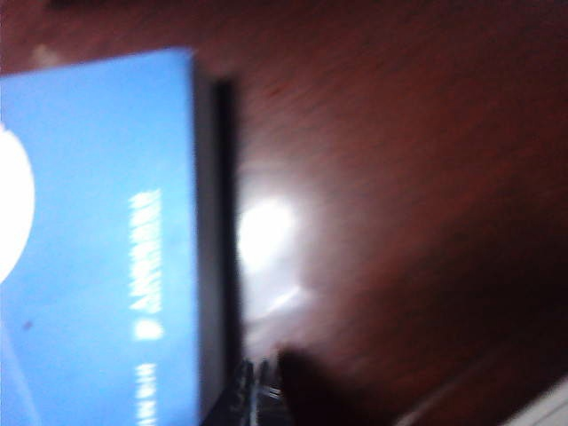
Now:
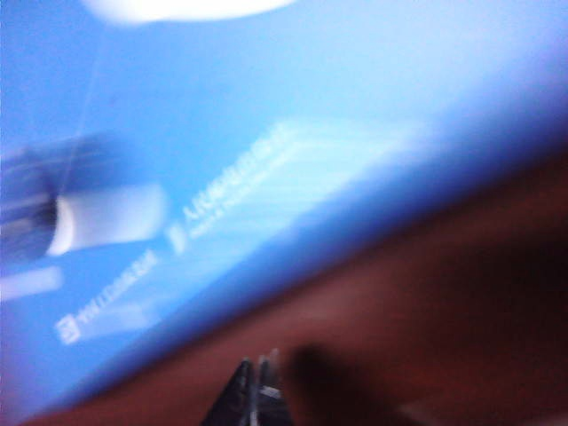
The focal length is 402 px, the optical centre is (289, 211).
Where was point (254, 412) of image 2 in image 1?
on the gripper
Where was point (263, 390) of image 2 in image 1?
on the gripper
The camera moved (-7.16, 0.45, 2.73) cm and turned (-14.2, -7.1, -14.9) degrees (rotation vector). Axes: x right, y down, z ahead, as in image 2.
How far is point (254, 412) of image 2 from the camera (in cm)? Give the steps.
Match in image 1: it moves with the camera, so can't triangulate
Depth ≈ 8.0 cm
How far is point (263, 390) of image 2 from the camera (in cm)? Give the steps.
Match in image 1: it moves with the camera, so can't triangulate
Depth ≈ 8.3 cm
